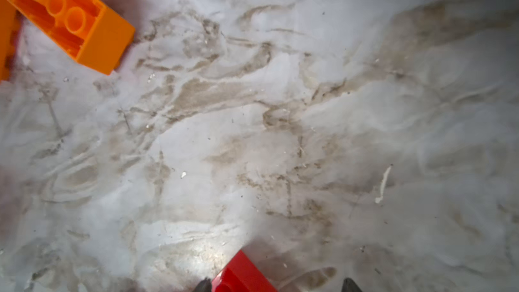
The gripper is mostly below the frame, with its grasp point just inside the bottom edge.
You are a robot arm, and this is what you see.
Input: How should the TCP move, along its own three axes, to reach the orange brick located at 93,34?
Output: 9.4 cm left, 9.6 cm up and 6.9 cm forward.
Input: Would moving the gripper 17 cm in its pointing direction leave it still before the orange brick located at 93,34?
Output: No.
